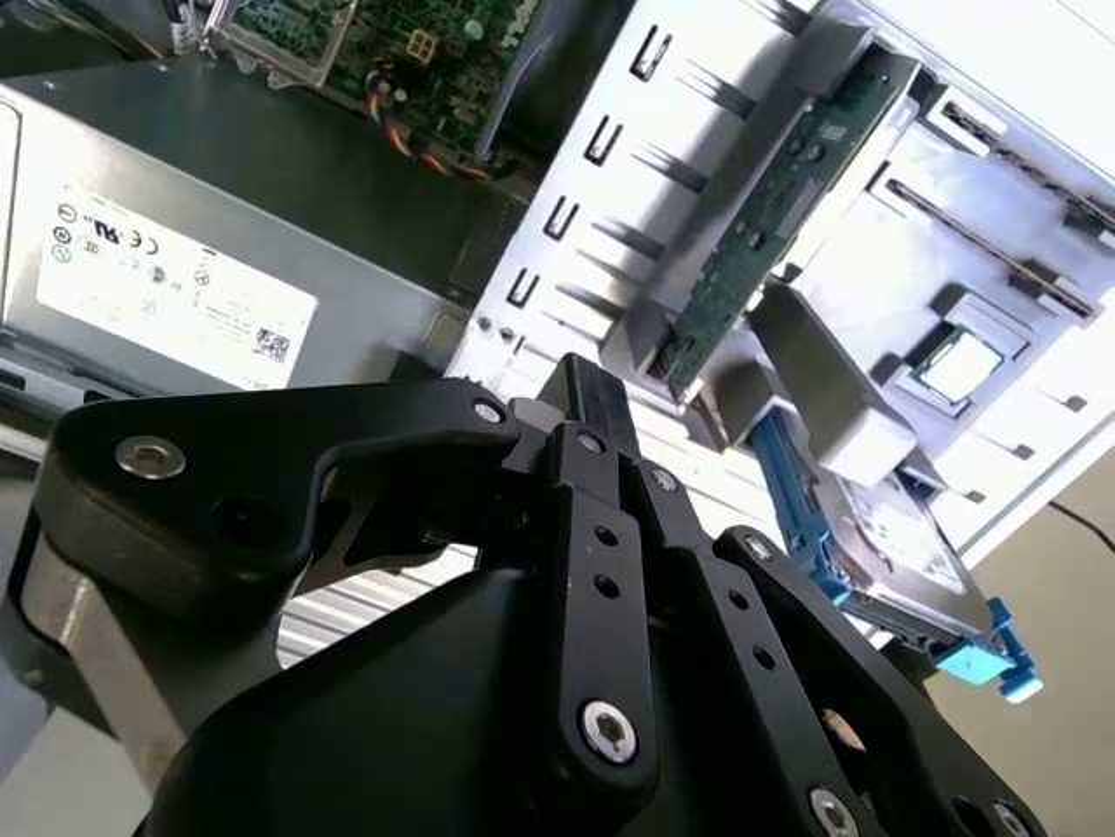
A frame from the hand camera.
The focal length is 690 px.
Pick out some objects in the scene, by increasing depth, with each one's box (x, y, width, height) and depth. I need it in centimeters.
- multicolored wire bundle: [366, 58, 127, 123]; 23.3 cm
- green circuit board: [657, 61, 242, 338]; 27.9 cm
- green circuit board: [221, 0, 321, 157]; 30.0 cm

